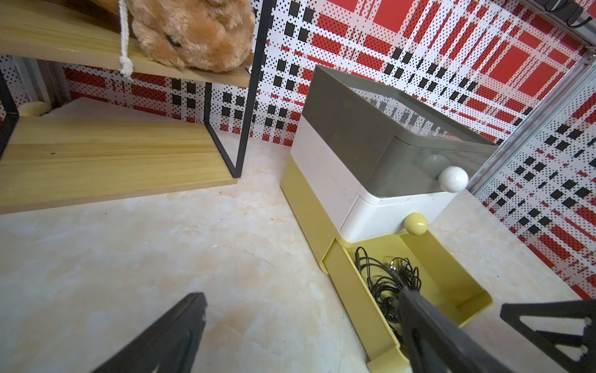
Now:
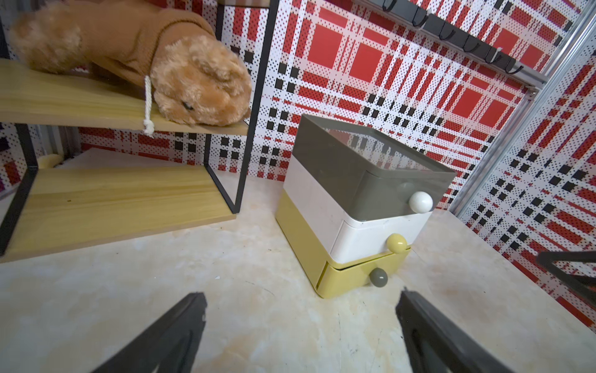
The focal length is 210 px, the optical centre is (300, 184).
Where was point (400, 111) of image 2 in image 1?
[429, 71]
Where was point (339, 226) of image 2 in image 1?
[352, 201]
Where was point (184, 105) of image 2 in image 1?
[169, 40]
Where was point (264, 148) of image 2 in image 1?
[270, 108]
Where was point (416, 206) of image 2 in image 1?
[446, 184]
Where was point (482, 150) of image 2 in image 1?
[515, 123]
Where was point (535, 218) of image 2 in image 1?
[564, 202]
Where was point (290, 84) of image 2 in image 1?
[302, 30]
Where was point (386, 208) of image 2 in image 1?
[410, 182]
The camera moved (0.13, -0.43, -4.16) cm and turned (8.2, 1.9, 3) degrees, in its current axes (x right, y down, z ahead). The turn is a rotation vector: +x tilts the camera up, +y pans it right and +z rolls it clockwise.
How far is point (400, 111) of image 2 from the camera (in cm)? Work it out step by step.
In image 1: (429, 71)
Lens distortion: small, but non-square pixels can throw off triangulation
Depth ≈ 62.2 cm
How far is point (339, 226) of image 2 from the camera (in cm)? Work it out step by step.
In image 1: (352, 201)
Lens distortion: small
Without the rotation = (352, 201) rotated by (-8.2, -1.9, -3) degrees = (347, 229)
Parallax in x = 347 − 339 = 8 px, too small to triangulate
Depth ≈ 28.7 cm
